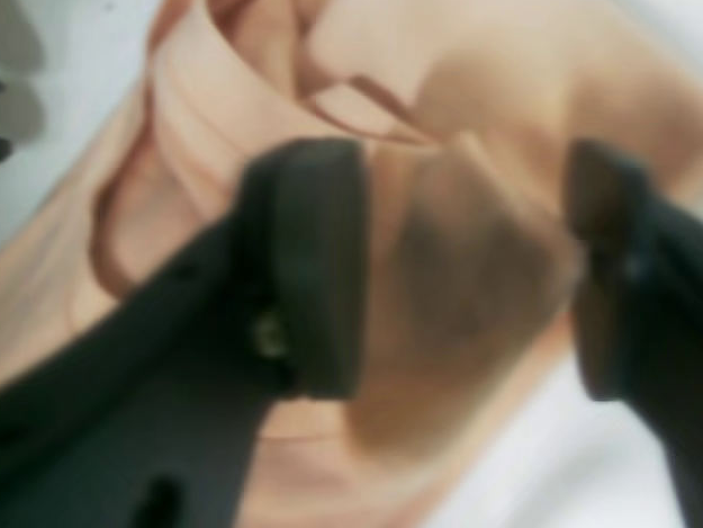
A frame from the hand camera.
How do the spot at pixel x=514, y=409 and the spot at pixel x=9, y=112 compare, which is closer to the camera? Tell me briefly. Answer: That's the spot at pixel x=514, y=409.
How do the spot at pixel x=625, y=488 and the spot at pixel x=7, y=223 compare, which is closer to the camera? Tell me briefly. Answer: That's the spot at pixel x=625, y=488.
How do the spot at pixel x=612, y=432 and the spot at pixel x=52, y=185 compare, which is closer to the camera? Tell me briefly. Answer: That's the spot at pixel x=612, y=432.
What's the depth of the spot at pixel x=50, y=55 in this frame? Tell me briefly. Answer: Somewhere near 287 millimeters.
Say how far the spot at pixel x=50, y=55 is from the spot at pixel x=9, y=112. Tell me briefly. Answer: ~37 millimeters
